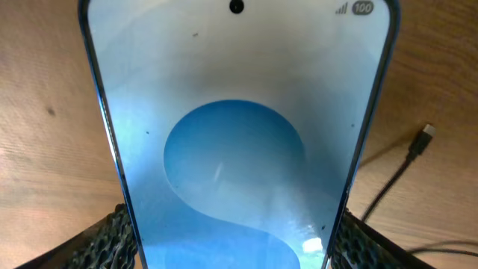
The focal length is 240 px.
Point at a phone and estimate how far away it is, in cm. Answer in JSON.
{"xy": [237, 81], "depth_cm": 6.1}
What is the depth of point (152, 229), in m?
0.087
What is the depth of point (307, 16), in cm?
5.4
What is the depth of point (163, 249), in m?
0.091
